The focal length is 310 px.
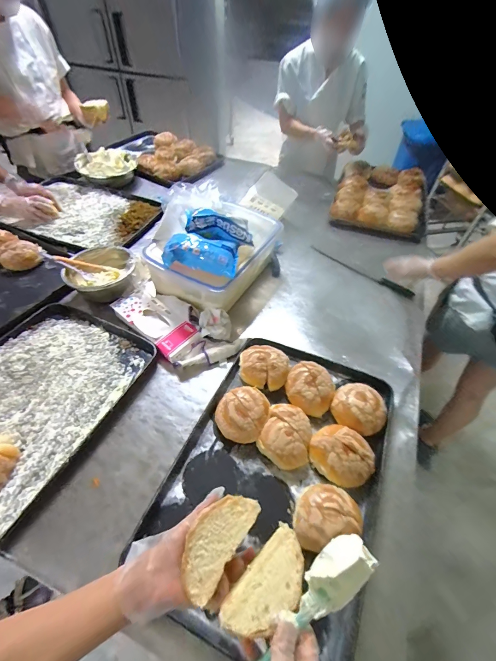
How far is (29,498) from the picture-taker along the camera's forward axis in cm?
59.2

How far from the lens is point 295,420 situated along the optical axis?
671mm

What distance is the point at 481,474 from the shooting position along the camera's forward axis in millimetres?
1340

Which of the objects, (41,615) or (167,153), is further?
(167,153)

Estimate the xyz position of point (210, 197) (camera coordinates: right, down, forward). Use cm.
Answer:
(-12.3, -43.4, 101.6)

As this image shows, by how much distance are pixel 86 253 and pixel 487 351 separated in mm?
1335

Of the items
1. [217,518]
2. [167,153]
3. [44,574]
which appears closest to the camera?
[217,518]

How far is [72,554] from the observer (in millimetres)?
559

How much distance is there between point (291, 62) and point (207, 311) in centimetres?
135.0

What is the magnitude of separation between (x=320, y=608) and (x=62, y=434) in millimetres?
579

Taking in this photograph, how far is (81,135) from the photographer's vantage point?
1.358 m

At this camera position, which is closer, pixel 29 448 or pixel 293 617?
pixel 293 617

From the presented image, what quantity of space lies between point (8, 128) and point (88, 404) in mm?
1262

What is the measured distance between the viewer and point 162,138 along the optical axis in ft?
5.513

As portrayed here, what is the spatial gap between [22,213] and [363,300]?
1220 millimetres

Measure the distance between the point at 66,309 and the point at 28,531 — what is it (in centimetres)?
54.7

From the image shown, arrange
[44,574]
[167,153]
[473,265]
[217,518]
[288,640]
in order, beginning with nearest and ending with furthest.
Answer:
[288,640], [217,518], [44,574], [473,265], [167,153]

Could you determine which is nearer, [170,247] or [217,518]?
[217,518]

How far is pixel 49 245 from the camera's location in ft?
3.524

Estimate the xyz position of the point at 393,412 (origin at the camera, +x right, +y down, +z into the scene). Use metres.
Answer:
(0.349, 0.197, 0.746)

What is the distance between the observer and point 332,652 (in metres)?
0.480

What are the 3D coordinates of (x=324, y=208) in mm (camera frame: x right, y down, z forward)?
(323, -515, 1308)

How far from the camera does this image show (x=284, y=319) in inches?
37.48
